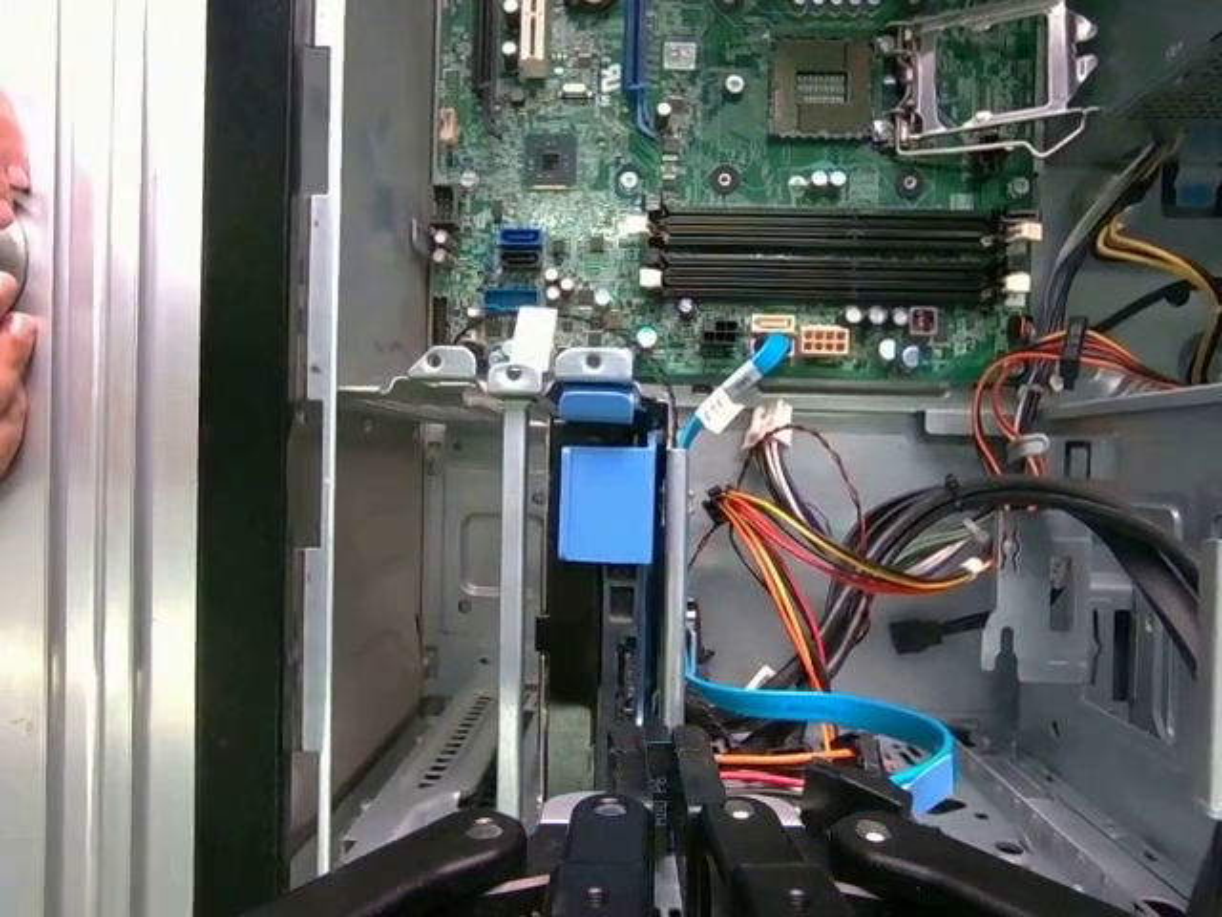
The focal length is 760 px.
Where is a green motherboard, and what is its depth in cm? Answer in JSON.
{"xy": [676, 172], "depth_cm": 31.0}
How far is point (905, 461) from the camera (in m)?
0.319
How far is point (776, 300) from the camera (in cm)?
30.6
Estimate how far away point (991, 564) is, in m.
0.265
